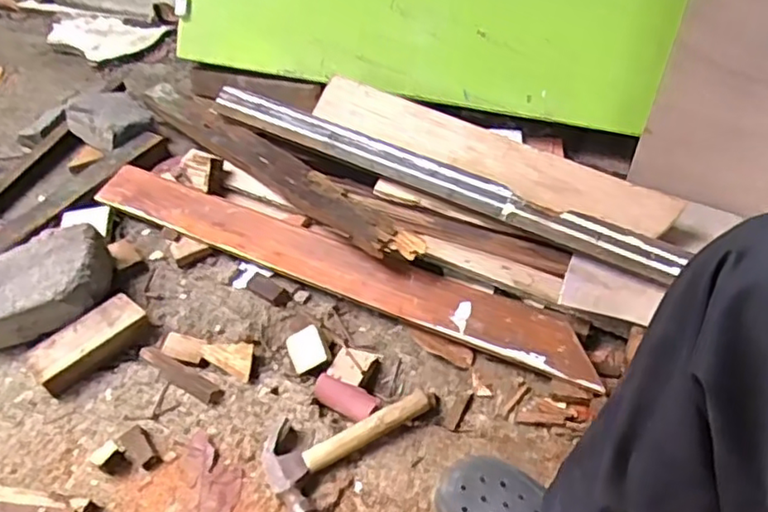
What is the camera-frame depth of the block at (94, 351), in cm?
92.0
